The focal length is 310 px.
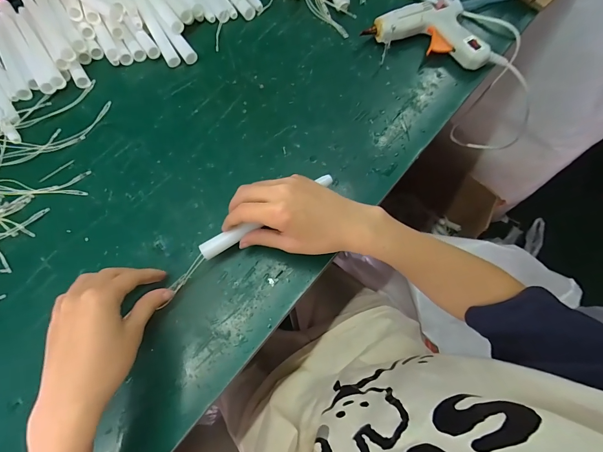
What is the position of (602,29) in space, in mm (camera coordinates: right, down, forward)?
(486, -319, 539)

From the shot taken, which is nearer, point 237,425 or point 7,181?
point 7,181

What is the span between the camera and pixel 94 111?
386 mm

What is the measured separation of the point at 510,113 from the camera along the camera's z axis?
0.718 metres

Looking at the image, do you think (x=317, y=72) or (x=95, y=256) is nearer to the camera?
(x=95, y=256)

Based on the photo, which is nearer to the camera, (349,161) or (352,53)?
(349,161)

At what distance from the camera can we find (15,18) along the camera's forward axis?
40.5 cm

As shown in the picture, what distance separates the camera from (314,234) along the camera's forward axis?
0.873ft

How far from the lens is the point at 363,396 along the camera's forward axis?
34.8 cm

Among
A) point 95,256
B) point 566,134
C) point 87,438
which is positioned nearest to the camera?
point 87,438

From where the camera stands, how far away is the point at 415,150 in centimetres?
36.3

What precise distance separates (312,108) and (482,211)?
0.667 metres

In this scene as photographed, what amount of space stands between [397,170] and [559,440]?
259 millimetres

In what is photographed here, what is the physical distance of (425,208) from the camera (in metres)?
1.072

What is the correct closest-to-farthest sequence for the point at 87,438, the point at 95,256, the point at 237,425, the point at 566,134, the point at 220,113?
the point at 87,438
the point at 95,256
the point at 220,113
the point at 237,425
the point at 566,134

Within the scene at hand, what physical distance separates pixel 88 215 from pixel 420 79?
427mm

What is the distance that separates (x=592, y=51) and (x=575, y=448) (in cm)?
68.2

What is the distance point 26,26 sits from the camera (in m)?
0.398

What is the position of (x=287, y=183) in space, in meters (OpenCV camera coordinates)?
(-0.013, -0.037, 0.276)

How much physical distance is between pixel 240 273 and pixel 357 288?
1.116 ft

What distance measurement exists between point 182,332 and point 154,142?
228mm

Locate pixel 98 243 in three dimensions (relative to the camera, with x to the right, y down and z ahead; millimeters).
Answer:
(-226, 20, 338)

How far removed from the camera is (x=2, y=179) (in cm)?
35.7
